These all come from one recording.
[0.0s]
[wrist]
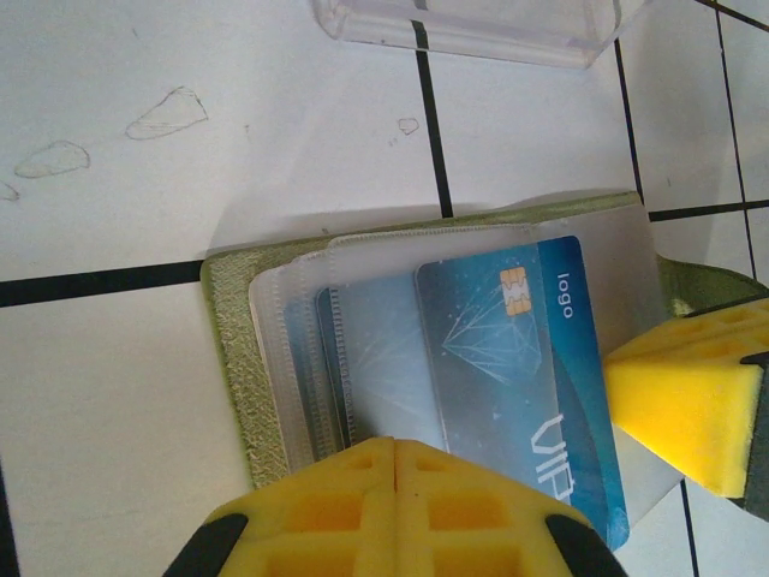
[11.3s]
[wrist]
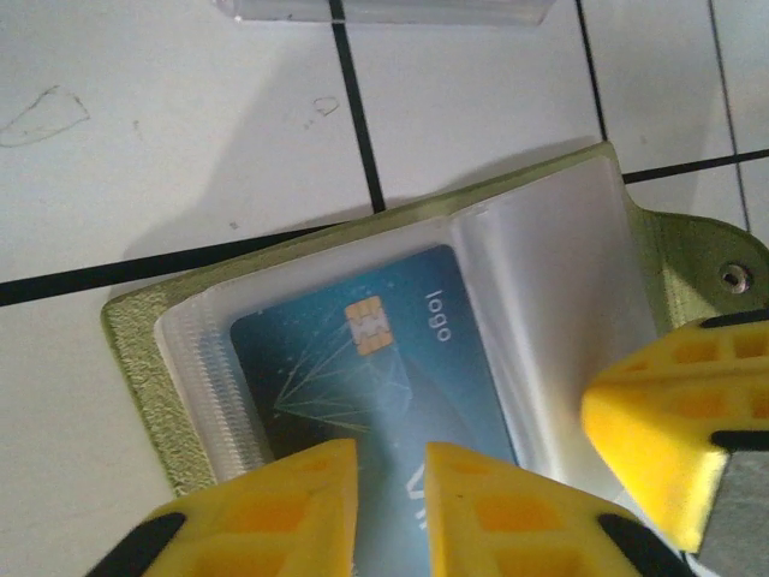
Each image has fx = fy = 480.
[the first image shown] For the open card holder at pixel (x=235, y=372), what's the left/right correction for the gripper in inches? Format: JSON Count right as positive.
{"right_in": -1.2}
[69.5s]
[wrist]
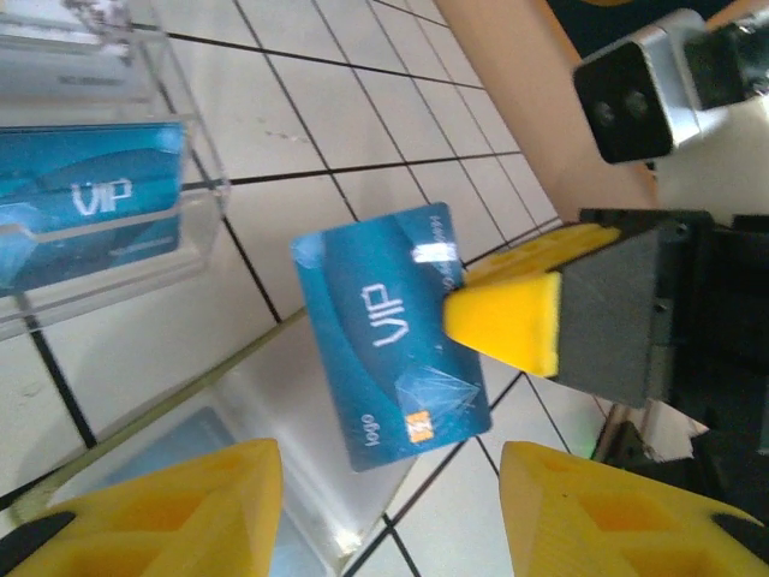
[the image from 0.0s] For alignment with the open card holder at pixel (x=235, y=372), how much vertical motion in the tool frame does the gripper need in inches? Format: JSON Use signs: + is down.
{"down_in": -0.7}
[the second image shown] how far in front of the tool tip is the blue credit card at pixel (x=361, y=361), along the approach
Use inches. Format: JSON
{"answer_in": 0.5}
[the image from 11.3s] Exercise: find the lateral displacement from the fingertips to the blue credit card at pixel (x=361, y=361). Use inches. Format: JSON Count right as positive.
{"right_in": -0.2}
